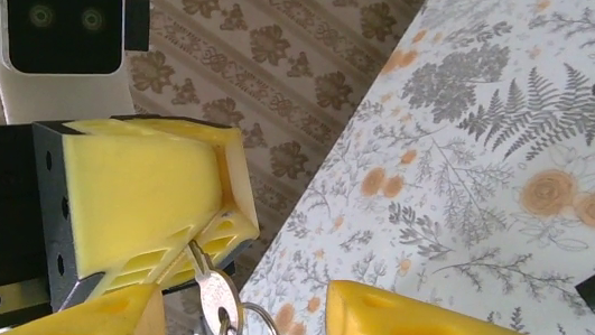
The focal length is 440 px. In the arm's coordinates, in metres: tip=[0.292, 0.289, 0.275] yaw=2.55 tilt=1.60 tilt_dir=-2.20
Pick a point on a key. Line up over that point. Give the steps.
Key: pixel (212, 282)
Going straight down, the gripper lands: below the image
Error right in the image ≈ -0.028 m
Error up in the image ≈ 0.039 m
Image right, in the arm's axes = (cos(yaw), sin(yaw)) = (cos(2.55), sin(2.55)) = (-0.830, 0.558)
Image up, in the arm's axes = (-sin(yaw), cos(yaw)) = (-0.558, -0.830)
Move = error right * image right + error up * image up = -0.028 * (-0.830, 0.558) + 0.039 * (-0.558, -0.830) = (0.001, -0.048) m
New position = tip + move = (0.292, 0.289) + (0.001, -0.048) = (0.293, 0.241) m
Distance to move = sqrt(0.001^2 + (-0.048)^2) = 0.048 m
Already lined up (within 0.02 m)? 0.048 >= 0.02, so no
